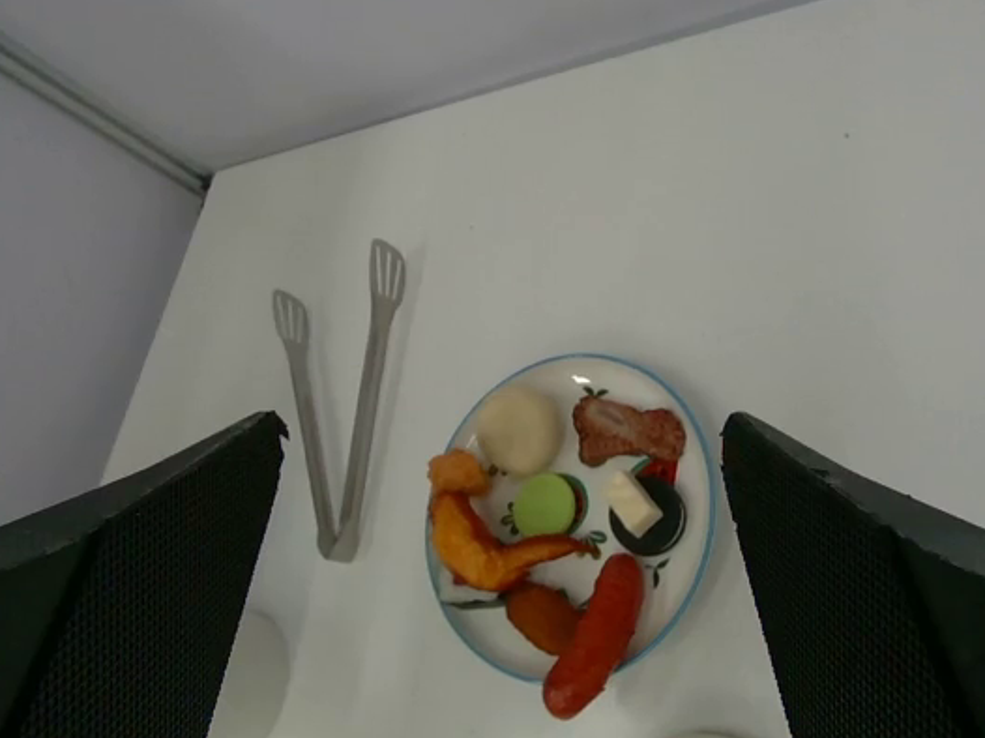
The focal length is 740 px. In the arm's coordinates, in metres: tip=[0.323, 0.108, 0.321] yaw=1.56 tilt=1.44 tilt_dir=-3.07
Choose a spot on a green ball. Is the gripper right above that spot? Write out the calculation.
Green ball: pixel (542, 508)
Where the gripper would land: (815, 628)
Gap right in the picture ~ -0.149 m
Gap up in the picture ~ 0.083 m
Picture right, in the arm's axes = (cos(yaw), sin(yaw)) = (cos(1.56), sin(1.56)) = (0.011, 1.000)
Picture up, in the arm's axes = (-sin(yaw), cos(yaw)) = (-1.000, 0.011)
Move = gap right * picture right + gap up * picture up = -0.149 * (0.011, 1.000) + 0.083 * (-1.000, 0.011) = (-0.085, -0.148) m
Goal = tip + move = (0.323, 0.108) + (-0.085, -0.148) = (0.238, -0.040) m
Distance to move = sqrt((-0.085)**2 + (-0.148)**2) = 0.171 m
Lined up (within 0.02 m)? 0.171 >= 0.02, so no
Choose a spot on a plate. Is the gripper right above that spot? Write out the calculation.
Plate: pixel (566, 377)
Where the gripper would land: (815, 628)
Gap right in the picture ~ -0.128 m
Gap up in the picture ~ 0.173 m
Picture right, in the arm's axes = (cos(yaw), sin(yaw)) = (cos(1.56), sin(1.56)) = (0.011, 1.000)
Picture up, in the arm's axes = (-sin(yaw), cos(yaw)) = (-1.000, 0.011)
Move = gap right * picture right + gap up * picture up = -0.128 * (0.011, 1.000) + 0.173 * (-1.000, 0.011) = (-0.174, -0.126) m
Goal = tip + move = (0.323, 0.108) + (-0.174, -0.126) = (0.149, -0.018) m
Distance to move = sqrt((-0.174)**2 + (-0.126)**2) = 0.215 m
Lined up (within 0.02 m)? 0.215 >= 0.02, so no
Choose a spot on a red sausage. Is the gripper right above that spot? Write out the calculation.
Red sausage: pixel (579, 675)
Where the gripper would land: (815, 628)
Gap right in the picture ~ -0.114 m
Gap up in the picture ~ -0.019 m
Picture right, in the arm's axes = (cos(yaw), sin(yaw)) = (cos(1.56), sin(1.56)) = (0.011, 1.000)
Picture up, in the arm's axes = (-sin(yaw), cos(yaw)) = (-1.000, 0.011)
Move = gap right * picture right + gap up * picture up = -0.114 * (0.011, 1.000) + (-0.019) * (-1.000, 0.011) = (0.018, -0.114) m
Goal = tip + move = (0.323, 0.108) + (0.018, -0.114) = (0.341, -0.006) m
Distance to move = sqrt(0.018**2 + (-0.114)**2) = 0.115 m
Lined up (within 0.02 m)? 0.115 >= 0.02, so no
